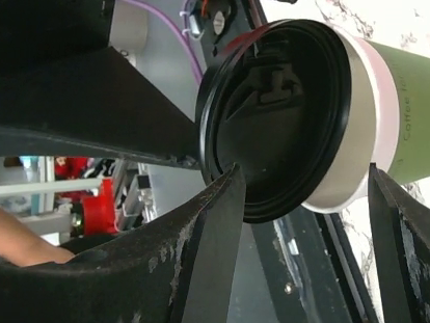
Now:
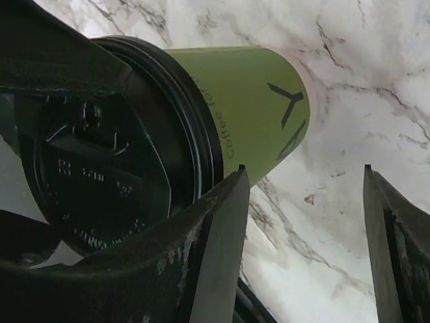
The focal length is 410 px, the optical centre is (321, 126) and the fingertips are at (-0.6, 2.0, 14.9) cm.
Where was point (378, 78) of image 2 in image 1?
out of view
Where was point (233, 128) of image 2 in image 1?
[415, 116]
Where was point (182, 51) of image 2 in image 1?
[380, 45]
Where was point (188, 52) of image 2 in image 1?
[386, 47]
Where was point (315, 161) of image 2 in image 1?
out of view
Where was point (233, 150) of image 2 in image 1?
[409, 134]
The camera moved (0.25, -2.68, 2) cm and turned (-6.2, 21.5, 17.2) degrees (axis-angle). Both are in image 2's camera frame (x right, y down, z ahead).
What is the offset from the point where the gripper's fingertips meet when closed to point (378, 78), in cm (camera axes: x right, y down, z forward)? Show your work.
Same point in image 1: out of view, so can't triangulate
Depth ≈ 21.5 cm
Right of the camera = (x − centre x) × depth / focal length = (378 − 321) × 21.5 / 410 = 3.0 cm
Down from the camera = (y − centre y) × depth / focal length = (78 − 126) × 21.5 / 410 = -2.5 cm
Offset = (right, down, depth) − fingertips = (3.0, -2.5, 21.5) − (-0.6, 2.0, 14.9) = (3.6, -4.5, 6.6) cm
Between the fingers? no
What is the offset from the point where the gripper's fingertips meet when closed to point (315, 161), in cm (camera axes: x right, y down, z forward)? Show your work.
Same point in image 1: out of view, so can't triangulate
Depth ≈ 25.1 cm
Right of the camera = (x − centre x) × depth / focal length = (315 − 321) × 25.1 / 410 = -0.4 cm
Down from the camera = (y − centre y) × depth / focal length = (161 − 126) × 25.1 / 410 = 2.1 cm
Offset = (right, down, depth) − fingertips = (-0.4, 2.1, 25.1) − (-0.6, 2.0, 14.9) = (0.2, 0.1, 10.2) cm
Between the fingers? no
